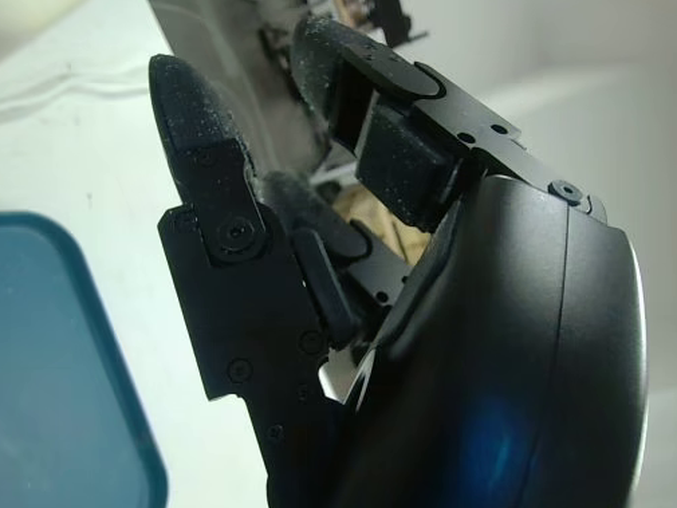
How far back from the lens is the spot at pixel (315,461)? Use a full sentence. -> Seen from the camera, the spot at pixel (315,461) lies at a depth of 7 centimeters.
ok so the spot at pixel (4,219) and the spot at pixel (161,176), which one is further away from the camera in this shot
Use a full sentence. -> Checking the spot at pixel (4,219) against the spot at pixel (161,176), the farther from the camera turns out to be the spot at pixel (161,176).
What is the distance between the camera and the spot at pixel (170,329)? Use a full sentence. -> Measured from the camera, the spot at pixel (170,329) is 37 centimeters away.
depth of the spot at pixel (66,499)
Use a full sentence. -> The spot at pixel (66,499) appears at a camera distance of 24 centimeters.
